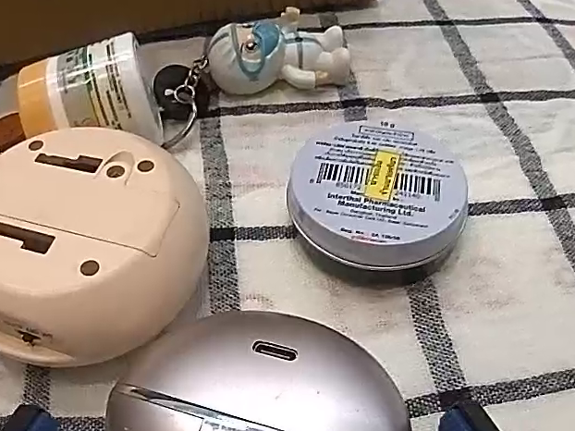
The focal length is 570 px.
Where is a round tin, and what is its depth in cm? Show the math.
Position in the image: (378, 194)
Edges: (287, 202), (467, 202)
Span in the image = 467 − 287 = 180 px
Physical span ≈ 4.7 cm
Distance from the camera = focal length × physical span ÷ span in the image = 570 × 4.7 ÷ 180 = 14.9 cm
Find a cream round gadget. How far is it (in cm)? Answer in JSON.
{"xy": [70, 249], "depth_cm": 12.5}
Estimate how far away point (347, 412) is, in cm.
10.2
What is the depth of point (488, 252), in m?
0.152
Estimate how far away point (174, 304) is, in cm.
13.2
